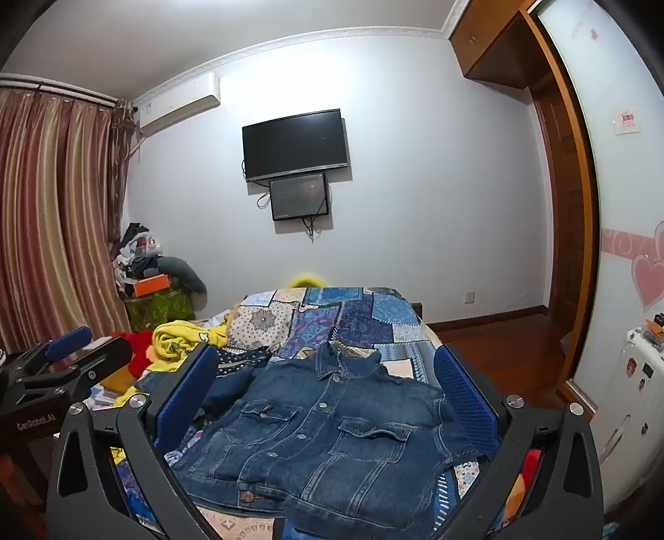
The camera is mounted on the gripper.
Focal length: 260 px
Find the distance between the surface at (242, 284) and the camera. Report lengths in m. 1.942m
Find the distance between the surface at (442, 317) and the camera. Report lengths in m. 1.848m
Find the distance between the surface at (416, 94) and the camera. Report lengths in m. 1.484m
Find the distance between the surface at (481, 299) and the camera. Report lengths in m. 1.782m
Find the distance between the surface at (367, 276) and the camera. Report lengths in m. 1.837m
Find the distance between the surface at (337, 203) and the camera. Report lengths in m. 1.737m
